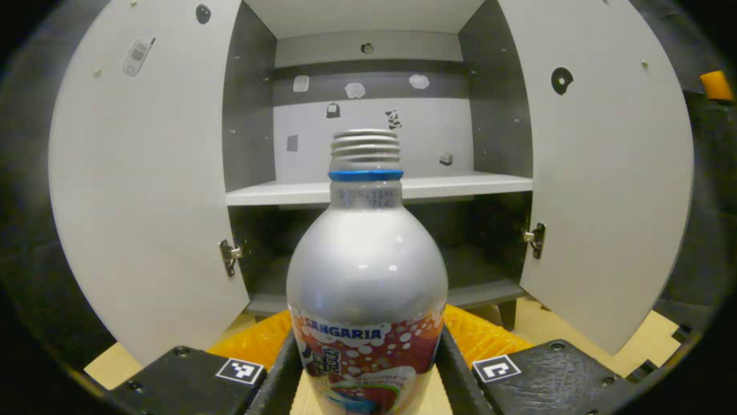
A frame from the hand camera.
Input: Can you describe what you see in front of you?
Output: I see a silver bottle with a colorful label held up close between my gripper's fingers. Behind it is an open cabinet with pale doors, a white shelf and some small stickers on its surfaces.
Input: Which lies at a shorter distance from the camera: the surface at column 384, row 245 or the surface at column 437, row 165? Reply in plain English.
Output: The surface at column 384, row 245 sits closer.
Input: Who's farther from the camera here, the silver bottle at column 366, row 266 or the surface at column 227, row 34? Reply in plain English.
Output: It's the surface at column 227, row 34.
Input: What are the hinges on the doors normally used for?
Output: They attach the doors to the cabinet and let them swing open and closed.
Input: How far is the surface at column 336, row 211 from me, looking through this camera? Reply in plain English.
Output: It's 90 millimetres away.
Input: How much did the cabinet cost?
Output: I can't tell from the photo.
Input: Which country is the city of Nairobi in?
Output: Kenya.
Input: Which would the camera see as farther away: the surface at column 537, row 57 or the surface at column 366, row 311? Reply in plain English.
Output: The surface at column 537, row 57 is further away.
